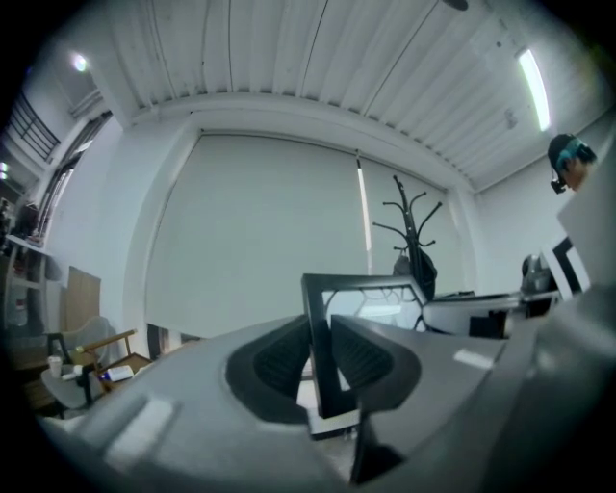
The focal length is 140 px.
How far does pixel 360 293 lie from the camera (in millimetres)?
138

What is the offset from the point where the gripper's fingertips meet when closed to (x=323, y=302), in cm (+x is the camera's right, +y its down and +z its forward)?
(0.1, 0.0, 1.4)

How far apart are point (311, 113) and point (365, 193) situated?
90.1 cm

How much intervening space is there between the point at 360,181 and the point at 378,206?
29.8 centimetres

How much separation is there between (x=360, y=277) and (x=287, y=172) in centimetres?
118.8

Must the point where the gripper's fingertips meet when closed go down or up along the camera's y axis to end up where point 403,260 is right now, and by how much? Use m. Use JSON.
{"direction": "down", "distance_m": 0.037}

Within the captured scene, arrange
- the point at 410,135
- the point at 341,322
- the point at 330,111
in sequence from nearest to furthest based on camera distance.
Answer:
1. the point at 341,322
2. the point at 330,111
3. the point at 410,135

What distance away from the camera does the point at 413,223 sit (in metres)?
0.68

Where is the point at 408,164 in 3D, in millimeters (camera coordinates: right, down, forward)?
(1200, -998, 1514)

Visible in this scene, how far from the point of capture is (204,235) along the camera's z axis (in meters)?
0.85

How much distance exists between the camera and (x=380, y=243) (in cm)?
118.1

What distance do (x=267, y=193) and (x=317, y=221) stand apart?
1.436 ft

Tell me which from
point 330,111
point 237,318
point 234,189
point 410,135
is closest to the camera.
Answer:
point 237,318

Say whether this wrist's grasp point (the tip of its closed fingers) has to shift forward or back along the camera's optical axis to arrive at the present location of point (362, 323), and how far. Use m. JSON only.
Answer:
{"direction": "back", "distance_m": 0.025}

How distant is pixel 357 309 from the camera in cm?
12.8

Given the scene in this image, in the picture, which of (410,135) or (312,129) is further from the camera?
(410,135)

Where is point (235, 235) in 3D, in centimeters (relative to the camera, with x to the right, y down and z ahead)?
(-52.3, -5.1, 90.4)

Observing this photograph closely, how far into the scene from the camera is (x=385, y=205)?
1300 millimetres

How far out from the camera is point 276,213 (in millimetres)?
1015

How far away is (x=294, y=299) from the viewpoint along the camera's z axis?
0.90 metres

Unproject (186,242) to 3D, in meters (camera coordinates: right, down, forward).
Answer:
(-0.862, -0.006, 0.802)

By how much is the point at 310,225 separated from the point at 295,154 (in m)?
0.71

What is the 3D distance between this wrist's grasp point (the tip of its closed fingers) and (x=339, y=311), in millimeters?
22

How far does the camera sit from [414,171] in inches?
63.30

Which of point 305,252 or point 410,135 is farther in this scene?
point 410,135

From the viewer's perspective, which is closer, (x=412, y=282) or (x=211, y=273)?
(x=412, y=282)

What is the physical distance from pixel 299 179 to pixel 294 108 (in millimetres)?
694
